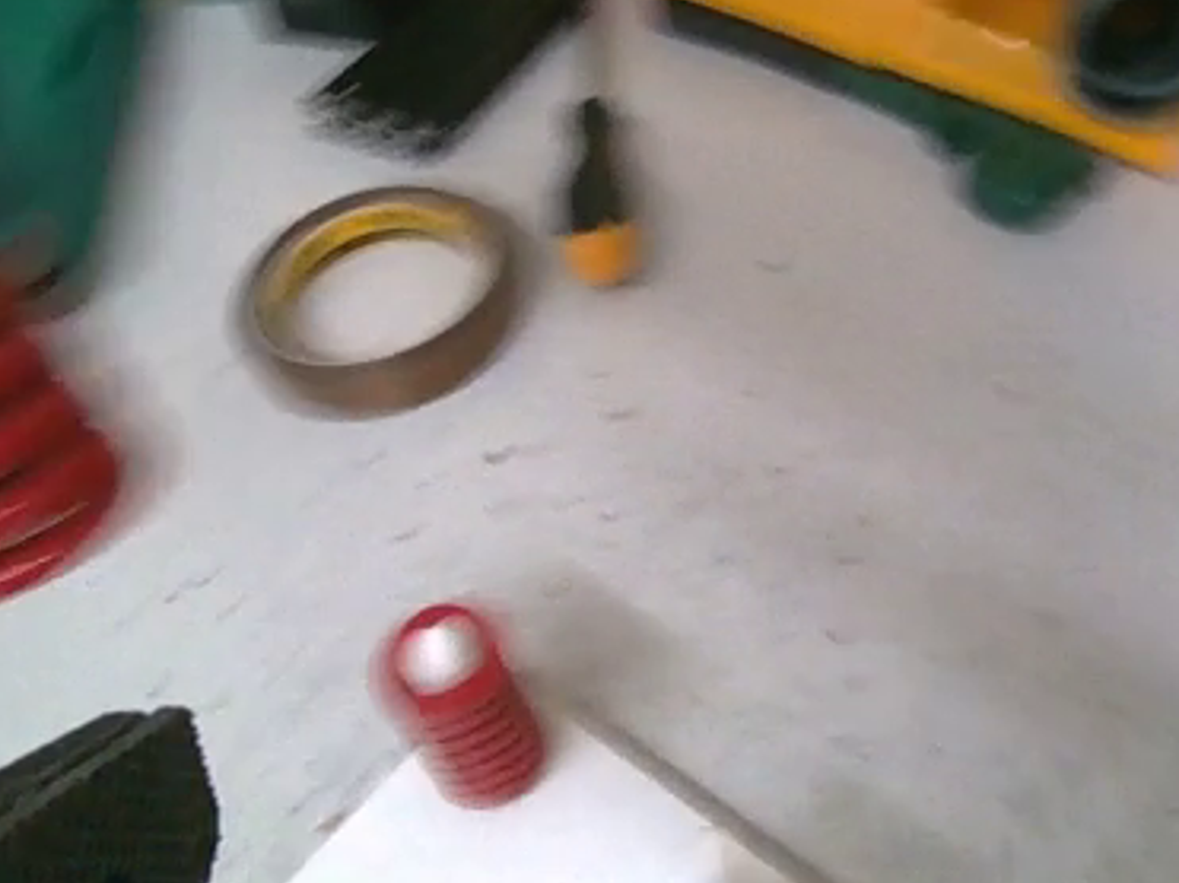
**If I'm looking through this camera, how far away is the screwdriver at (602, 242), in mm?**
around 436mm

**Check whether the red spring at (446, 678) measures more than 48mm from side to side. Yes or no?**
no

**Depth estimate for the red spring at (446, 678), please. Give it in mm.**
around 281mm

